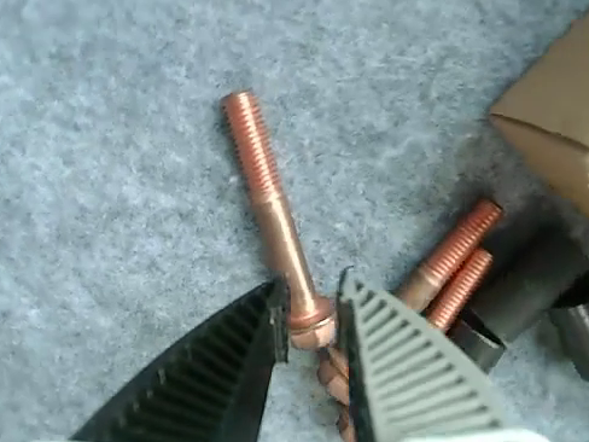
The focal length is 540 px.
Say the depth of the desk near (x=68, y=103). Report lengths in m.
Roughly 0.146 metres.
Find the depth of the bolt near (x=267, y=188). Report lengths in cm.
Roughly 15.6 centimetres.
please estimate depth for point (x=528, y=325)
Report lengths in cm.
Roughly 17.3 centimetres.
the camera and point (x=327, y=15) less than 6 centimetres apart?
Nope.
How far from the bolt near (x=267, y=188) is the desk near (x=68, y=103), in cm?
Roughly 5.7 centimetres.
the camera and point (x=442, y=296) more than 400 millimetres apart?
Nope.
